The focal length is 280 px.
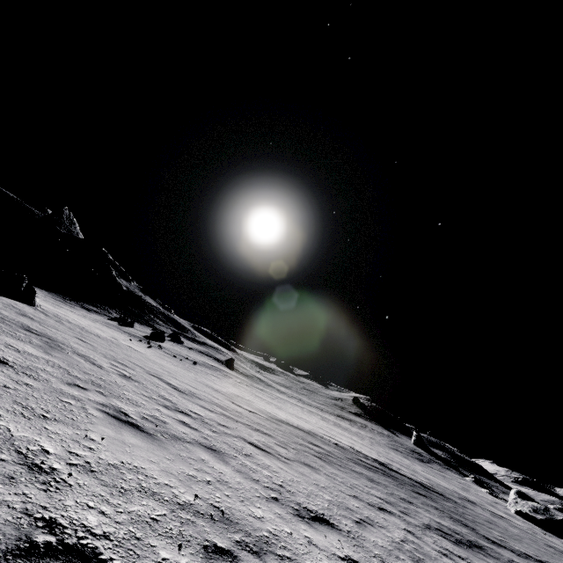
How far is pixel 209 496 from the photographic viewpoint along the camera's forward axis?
347 centimetres

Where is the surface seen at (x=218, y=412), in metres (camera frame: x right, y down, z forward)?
(-2.15, 4.47, 9.62)

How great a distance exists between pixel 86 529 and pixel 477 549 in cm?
1122

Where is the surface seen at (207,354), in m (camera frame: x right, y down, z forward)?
(-12.62, 12.32, 47.78)

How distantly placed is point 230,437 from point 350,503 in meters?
3.15

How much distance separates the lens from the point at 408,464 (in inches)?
1005

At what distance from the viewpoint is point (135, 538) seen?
216 centimetres

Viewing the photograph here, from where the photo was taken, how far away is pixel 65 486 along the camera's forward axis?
2.35m

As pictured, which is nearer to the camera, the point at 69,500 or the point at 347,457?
the point at 69,500

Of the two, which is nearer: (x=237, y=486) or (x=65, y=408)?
(x=65, y=408)

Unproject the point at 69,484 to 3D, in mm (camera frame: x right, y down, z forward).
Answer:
(-1807, 1732, 2404)

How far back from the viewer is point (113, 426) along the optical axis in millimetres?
4125

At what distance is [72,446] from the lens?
3.02m

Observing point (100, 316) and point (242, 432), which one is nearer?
point (242, 432)

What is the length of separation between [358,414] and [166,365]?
68.7 m

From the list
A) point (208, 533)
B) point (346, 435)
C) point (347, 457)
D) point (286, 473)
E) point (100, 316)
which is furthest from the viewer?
point (100, 316)

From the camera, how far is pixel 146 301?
218 ft

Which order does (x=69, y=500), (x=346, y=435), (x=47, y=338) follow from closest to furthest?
(x=69, y=500) → (x=47, y=338) → (x=346, y=435)

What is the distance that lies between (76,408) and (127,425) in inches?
31.3

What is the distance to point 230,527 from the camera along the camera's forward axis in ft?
9.87

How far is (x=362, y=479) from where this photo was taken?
10273 millimetres

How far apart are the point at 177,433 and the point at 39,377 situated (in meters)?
2.47

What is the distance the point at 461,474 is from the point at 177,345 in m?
52.2
